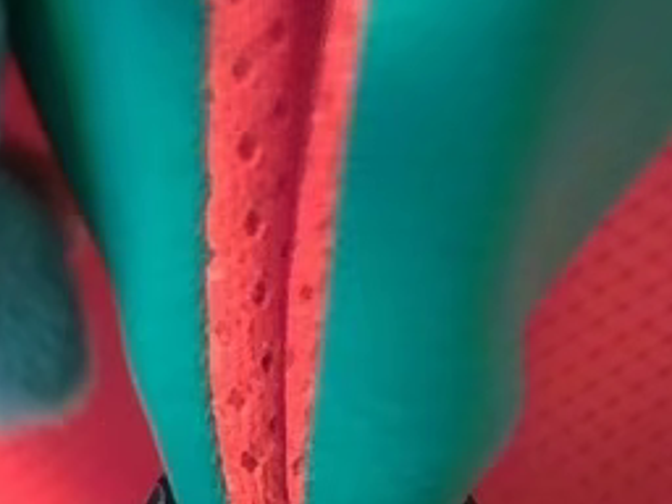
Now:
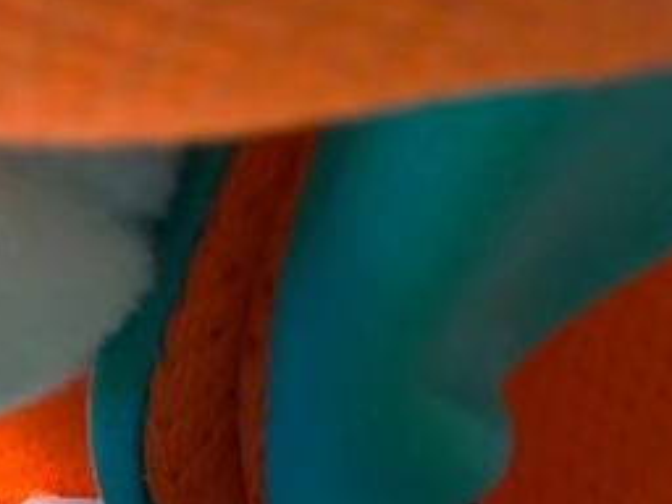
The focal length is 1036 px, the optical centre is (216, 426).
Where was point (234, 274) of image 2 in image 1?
moved
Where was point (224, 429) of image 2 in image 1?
moved
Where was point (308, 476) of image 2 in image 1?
moved
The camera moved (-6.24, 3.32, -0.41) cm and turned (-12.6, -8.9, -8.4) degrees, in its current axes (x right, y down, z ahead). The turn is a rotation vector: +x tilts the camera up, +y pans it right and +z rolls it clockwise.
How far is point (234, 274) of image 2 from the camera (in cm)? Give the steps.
In image 1: it moved, so can't triangulate
Estimated depth ≈ 6.5 cm
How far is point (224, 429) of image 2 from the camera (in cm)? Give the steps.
In image 1: it moved, so can't triangulate
Estimated depth ≈ 7.3 cm
